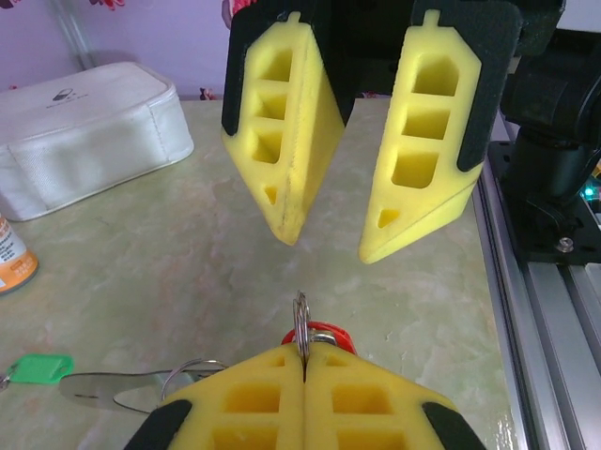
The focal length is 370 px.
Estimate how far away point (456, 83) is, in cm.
9.2
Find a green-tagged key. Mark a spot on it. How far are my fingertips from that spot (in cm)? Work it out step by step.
Where the fingertips would meet: at (304, 339), depth ≈ 9.5 cm
Green-tagged key: at (36, 369), depth ≈ 27.3 cm
Ahead = object depth - fingertip depth = 27.3 - 9.5 = 17.8 cm
Right of the fingertips ≈ -19.8 cm
Down from the fingertips ≈ 7.9 cm
Straight-line distance = √(ahead² + right² + down²) = √(17.8² + (-19.8)² + 7.9²) = 27.8 cm
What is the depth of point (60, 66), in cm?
70.9
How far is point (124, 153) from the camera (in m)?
0.46
